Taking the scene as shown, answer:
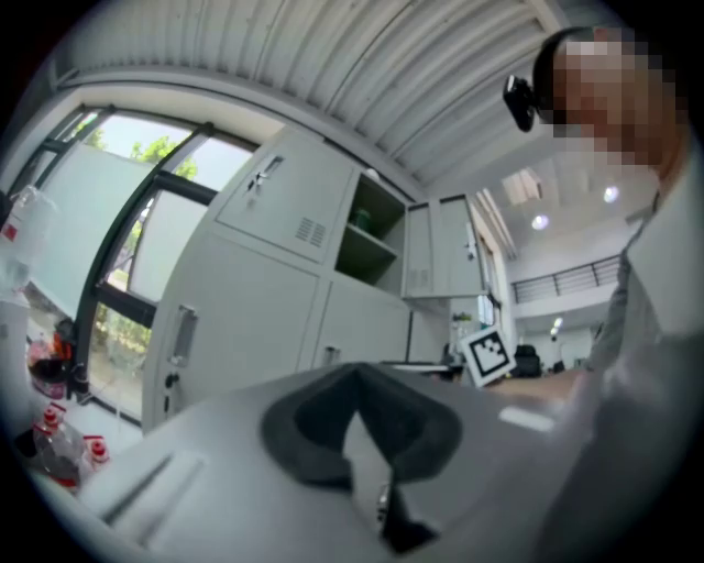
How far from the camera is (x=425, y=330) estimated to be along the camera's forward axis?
0.545 metres

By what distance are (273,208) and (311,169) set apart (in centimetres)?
19.6

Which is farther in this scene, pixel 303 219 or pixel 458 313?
pixel 458 313

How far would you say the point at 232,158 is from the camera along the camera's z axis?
97.2 centimetres

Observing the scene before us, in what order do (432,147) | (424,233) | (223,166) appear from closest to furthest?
1. (424,233)
2. (223,166)
3. (432,147)

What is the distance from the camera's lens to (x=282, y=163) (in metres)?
0.389

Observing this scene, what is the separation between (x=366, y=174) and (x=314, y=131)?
3.407 ft

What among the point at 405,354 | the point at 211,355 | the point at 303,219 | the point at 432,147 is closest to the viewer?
the point at 211,355

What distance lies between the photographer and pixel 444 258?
494 millimetres

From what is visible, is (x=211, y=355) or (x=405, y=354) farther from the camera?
(x=405, y=354)

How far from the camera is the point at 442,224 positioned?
547 mm

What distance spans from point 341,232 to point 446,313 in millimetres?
549

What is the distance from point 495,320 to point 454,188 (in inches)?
173.81

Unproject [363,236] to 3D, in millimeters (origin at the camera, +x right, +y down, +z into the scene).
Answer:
(38, -157, 567)

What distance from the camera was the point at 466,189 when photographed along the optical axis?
1235mm

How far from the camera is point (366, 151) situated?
120.3 centimetres

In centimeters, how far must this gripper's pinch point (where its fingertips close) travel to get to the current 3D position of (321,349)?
26.3

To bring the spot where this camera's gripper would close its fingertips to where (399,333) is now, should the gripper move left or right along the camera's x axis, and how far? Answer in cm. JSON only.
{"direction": "right", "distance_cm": 13.4}

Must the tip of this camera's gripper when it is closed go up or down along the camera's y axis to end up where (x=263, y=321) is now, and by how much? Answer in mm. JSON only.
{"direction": "down", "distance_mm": 24}

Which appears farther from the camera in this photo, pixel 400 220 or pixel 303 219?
pixel 400 220

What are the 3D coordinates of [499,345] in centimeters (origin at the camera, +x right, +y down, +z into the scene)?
(19.7, 8.6, 17.1)

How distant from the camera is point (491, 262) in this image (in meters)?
4.627

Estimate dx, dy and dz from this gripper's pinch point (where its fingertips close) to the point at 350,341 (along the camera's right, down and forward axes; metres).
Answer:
(-0.014, 0.090, 0.275)

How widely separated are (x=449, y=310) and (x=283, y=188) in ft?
2.526

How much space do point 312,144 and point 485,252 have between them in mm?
6080

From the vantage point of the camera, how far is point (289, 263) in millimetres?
349

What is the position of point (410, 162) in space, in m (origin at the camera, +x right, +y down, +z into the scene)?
(0.576, -1.189, 1.385)
